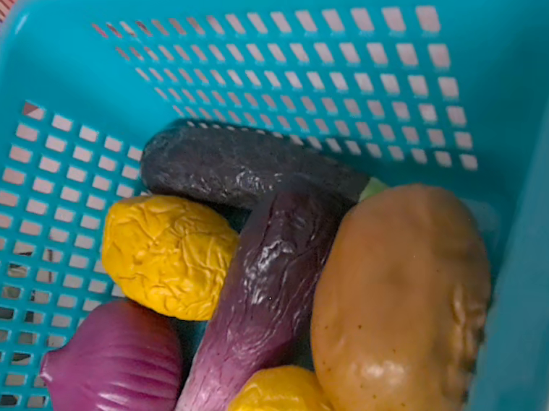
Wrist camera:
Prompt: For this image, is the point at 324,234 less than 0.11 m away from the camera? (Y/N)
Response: N

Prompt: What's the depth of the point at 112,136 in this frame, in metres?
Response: about 0.264 m

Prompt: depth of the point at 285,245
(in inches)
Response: about 7.6 in

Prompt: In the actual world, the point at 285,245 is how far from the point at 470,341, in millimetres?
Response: about 78 mm

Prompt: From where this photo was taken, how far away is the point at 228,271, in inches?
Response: about 8.2 in

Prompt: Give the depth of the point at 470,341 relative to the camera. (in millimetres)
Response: about 148 mm

